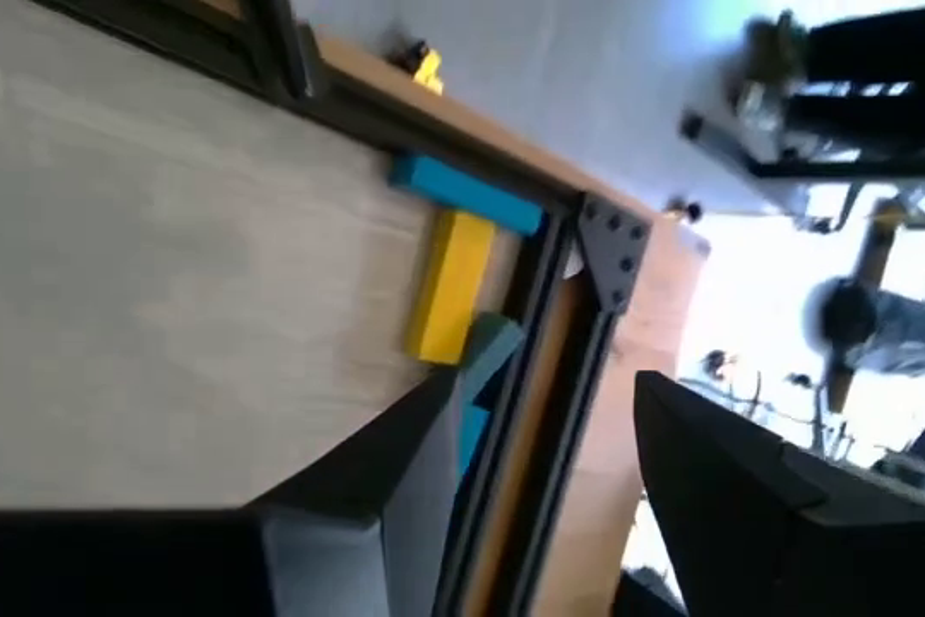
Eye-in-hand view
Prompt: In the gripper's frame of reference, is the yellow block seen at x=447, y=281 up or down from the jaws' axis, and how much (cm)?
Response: Down by 3.2 cm

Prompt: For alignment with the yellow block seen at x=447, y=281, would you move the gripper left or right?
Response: Left

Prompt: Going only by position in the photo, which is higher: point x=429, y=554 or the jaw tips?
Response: The jaw tips

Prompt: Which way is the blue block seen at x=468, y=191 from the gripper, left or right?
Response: Left

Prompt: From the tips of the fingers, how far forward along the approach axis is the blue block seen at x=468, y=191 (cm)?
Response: 18.1 cm

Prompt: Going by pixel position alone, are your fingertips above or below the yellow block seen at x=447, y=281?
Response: Below

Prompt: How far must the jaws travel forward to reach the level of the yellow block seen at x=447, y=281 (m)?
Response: 0.176 m

